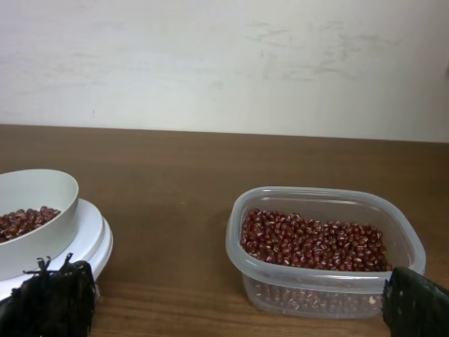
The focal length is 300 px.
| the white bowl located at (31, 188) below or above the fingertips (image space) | above |
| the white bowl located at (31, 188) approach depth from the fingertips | 0.210 m |
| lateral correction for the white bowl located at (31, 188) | left |
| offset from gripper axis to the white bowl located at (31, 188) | left by 0.228 m, down by 0.082 m |
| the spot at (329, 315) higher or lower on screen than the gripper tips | lower |
